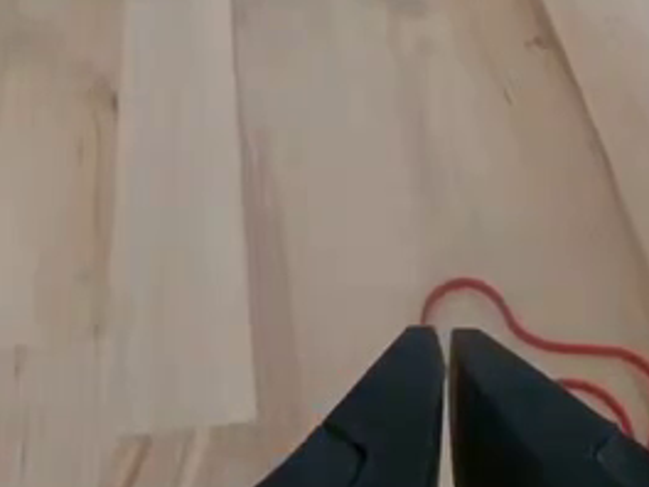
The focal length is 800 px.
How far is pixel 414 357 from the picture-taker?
9.4 cm

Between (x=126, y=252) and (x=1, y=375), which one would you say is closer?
(x=1, y=375)

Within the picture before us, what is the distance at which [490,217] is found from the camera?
0.29 m

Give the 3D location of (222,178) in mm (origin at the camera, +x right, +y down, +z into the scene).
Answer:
(-37, -24, 298)

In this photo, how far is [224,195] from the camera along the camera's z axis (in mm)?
294

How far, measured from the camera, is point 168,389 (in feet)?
0.83

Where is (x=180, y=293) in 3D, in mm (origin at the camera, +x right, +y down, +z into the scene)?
(-47, 17, 271)

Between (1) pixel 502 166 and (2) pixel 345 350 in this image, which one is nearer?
(2) pixel 345 350

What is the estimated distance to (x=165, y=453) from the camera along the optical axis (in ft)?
0.79

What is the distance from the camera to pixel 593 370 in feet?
0.83

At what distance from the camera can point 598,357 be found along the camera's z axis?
0.26 metres

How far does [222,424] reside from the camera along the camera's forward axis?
246 mm

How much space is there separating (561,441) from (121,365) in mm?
206

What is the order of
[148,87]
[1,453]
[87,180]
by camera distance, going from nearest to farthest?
[1,453]
[87,180]
[148,87]

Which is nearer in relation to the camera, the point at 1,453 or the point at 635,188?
the point at 1,453

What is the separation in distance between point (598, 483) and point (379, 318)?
0.20m

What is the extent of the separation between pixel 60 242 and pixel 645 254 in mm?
205

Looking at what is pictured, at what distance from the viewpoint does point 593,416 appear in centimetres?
7.7

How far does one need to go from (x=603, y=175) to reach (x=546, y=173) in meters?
0.02

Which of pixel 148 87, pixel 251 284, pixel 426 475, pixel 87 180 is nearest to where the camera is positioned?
pixel 426 475

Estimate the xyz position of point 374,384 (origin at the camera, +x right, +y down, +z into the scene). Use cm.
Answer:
(0.6, 1.5, 8.6)

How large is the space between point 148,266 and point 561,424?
21.8 centimetres

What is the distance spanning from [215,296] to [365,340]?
0.172 ft
